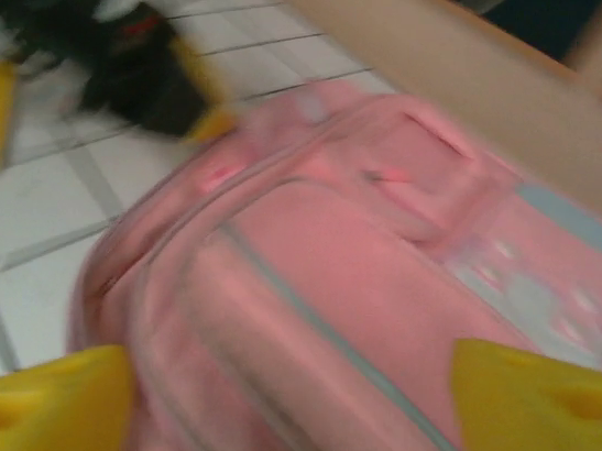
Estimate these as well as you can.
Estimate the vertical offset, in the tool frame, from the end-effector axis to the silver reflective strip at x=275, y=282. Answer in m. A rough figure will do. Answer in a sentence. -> The gripper's vertical error to the silver reflective strip at x=275, y=282, expressed in its own frame, is 0.08 m down.
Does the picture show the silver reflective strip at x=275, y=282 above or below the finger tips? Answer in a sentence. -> The silver reflective strip at x=275, y=282 appears above the finger tips in the picture.
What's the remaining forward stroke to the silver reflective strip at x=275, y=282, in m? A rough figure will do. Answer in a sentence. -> The forward offset of the silver reflective strip at x=275, y=282 from the gripper's fingertips along the approach axis is 0.13 m.
